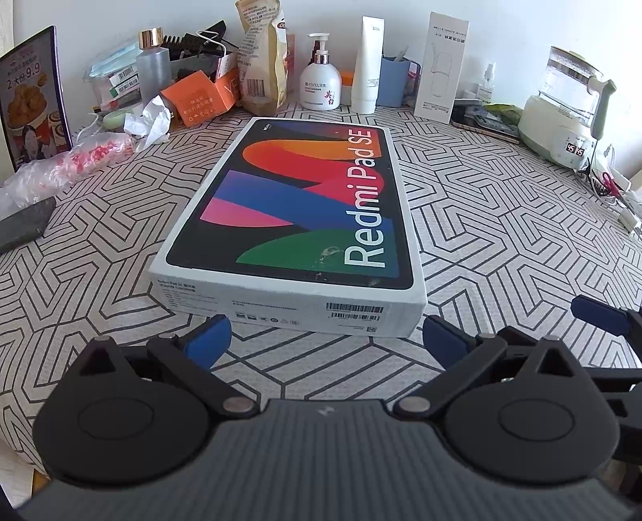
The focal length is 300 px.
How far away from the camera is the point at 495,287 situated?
0.767 feet

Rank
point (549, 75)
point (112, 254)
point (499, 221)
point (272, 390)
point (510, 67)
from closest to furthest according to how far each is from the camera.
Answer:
point (272, 390), point (112, 254), point (499, 221), point (549, 75), point (510, 67)

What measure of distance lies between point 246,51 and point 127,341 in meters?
0.470

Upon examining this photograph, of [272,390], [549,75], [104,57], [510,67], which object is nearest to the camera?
[272,390]

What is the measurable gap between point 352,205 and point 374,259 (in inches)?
2.29

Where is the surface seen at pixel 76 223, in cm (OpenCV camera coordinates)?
(-29.6, -2.9, 26.3)

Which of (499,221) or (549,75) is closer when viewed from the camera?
(499,221)

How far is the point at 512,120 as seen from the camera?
1.748 ft

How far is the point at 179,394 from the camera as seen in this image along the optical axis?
5.9cm

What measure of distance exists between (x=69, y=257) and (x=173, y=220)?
13.0cm

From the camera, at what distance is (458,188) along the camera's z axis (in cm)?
34.7

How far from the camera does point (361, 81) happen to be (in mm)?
473

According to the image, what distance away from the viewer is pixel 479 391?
0.060m

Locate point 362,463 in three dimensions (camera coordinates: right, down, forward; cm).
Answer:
(0.7, 3.9, 4.4)

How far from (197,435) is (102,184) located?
0.407 metres

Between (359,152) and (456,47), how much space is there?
352 millimetres

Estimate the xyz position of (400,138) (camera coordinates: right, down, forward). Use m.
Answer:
(0.119, -0.174, 0.442)

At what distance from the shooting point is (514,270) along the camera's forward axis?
0.250m

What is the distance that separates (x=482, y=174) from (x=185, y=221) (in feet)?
1.277

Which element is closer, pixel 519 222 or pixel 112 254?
pixel 112 254

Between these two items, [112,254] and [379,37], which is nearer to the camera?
[112,254]

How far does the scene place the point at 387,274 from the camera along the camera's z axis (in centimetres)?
18.3

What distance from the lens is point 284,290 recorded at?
0.560 ft
